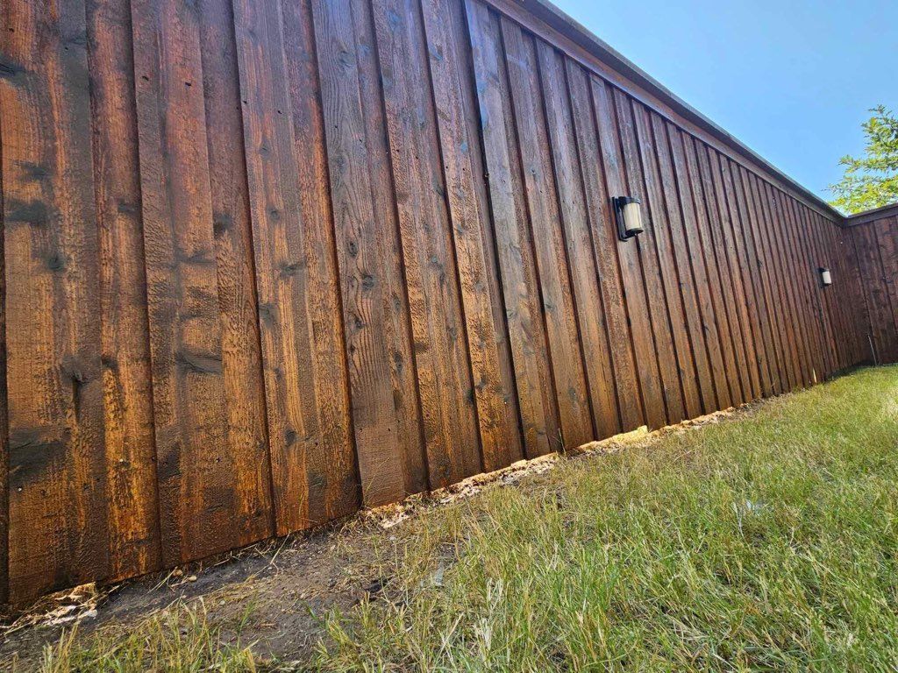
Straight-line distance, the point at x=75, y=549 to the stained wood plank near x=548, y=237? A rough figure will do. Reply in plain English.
approx 71 inches

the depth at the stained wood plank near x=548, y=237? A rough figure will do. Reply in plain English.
Approximately 81 inches.

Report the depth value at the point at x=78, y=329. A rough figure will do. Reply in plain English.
44 inches, roughly.

